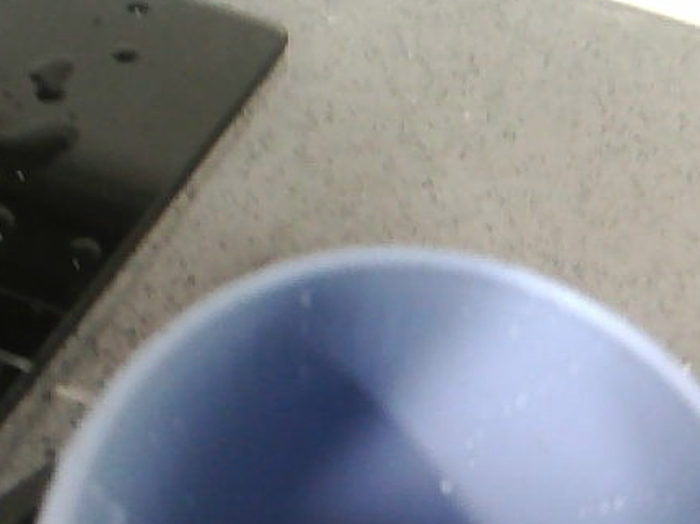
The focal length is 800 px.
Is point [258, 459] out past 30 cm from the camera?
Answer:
no
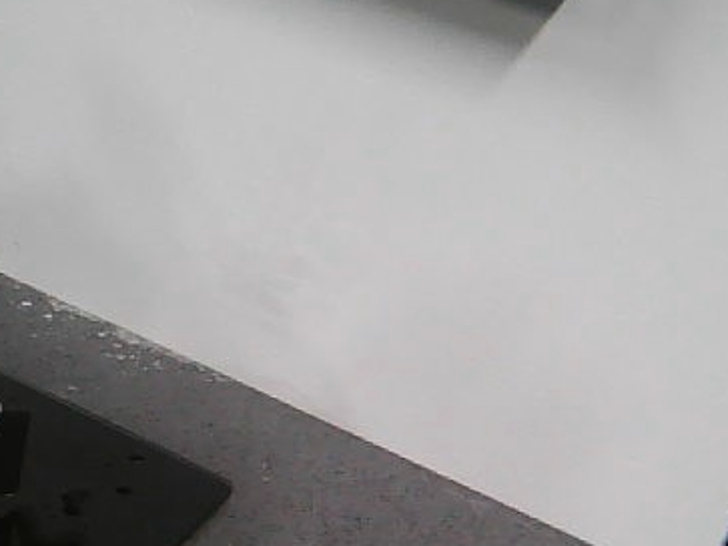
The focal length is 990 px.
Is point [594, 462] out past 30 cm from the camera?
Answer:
yes
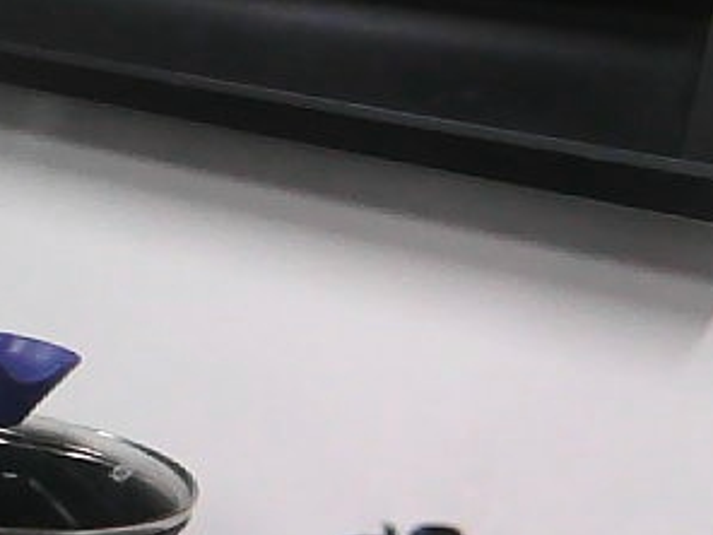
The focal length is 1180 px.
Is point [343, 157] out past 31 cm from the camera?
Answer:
yes
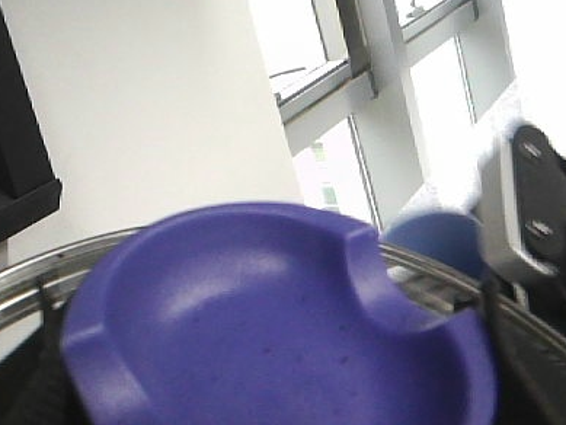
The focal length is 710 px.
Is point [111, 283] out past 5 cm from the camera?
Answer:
yes
